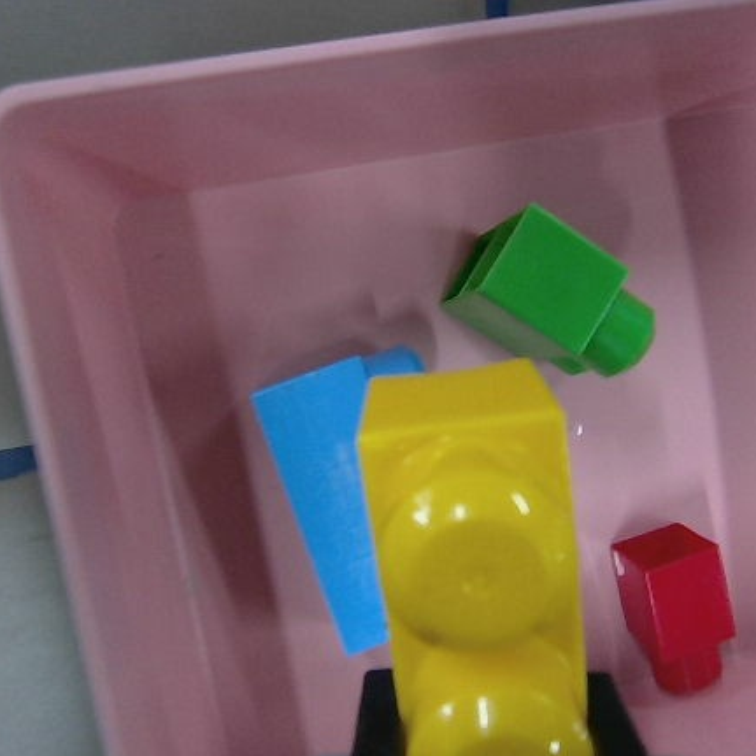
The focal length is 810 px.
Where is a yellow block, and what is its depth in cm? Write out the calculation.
Location: (463, 449)
Endpoints: (390, 615), (578, 592)
Apparent span = √((578 - 390)² + (615 - 592)²) = 189 px
Physical span ≈ 3.2 cm
Distance from the camera = focal length × physical span / apparent span = 810 × 3.2 / 189 = 13.7 cm
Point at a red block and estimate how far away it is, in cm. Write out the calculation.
Location: (670, 569)
Endpoints: (659, 530), (696, 689)
Apparent span = √((696 - 659)² + (689 - 530)²) = 163 px
Physical span ≈ 6.3 cm
Distance from the camera = focal length × physical span / apparent span = 810 × 6.3 / 163 = 31.3 cm
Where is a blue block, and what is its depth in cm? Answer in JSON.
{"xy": [309, 414], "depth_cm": 26.9}
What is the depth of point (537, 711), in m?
0.131
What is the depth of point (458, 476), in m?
0.130
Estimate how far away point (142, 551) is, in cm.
25.0
